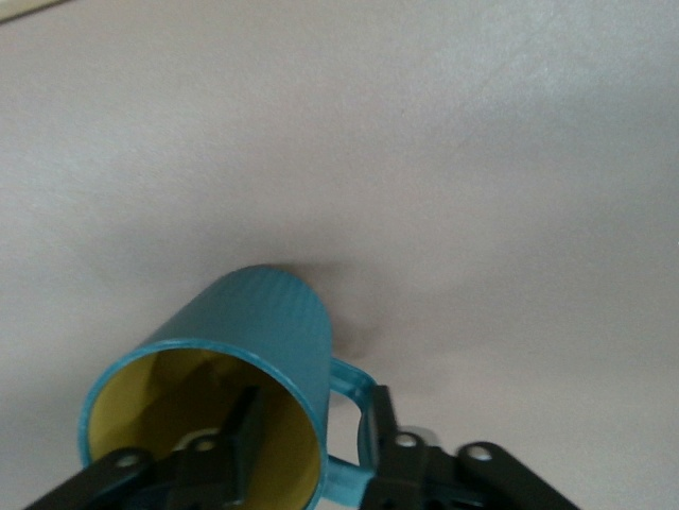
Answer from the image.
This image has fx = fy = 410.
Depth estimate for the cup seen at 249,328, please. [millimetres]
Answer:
approx. 137 millimetres
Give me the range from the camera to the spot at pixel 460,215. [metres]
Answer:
approx. 0.205 metres
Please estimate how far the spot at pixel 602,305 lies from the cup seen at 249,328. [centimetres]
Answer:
approx. 18.3 centimetres
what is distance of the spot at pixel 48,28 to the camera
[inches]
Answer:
approx. 7.4 inches
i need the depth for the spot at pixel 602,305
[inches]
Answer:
approx. 8.4 inches
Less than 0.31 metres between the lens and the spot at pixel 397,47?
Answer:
yes
